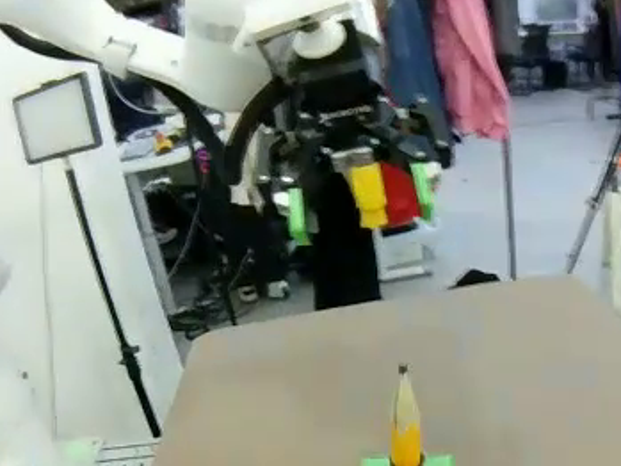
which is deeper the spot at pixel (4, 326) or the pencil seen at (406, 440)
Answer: the spot at pixel (4, 326)
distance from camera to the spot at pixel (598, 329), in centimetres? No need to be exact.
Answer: about 78 centimetres
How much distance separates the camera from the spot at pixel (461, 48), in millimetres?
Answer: about 1948 millimetres
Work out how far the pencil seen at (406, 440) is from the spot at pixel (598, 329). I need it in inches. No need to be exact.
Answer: about 29 inches
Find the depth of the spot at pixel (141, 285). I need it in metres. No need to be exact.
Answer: about 2.15 metres
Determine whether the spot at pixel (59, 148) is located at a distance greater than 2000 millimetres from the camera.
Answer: no
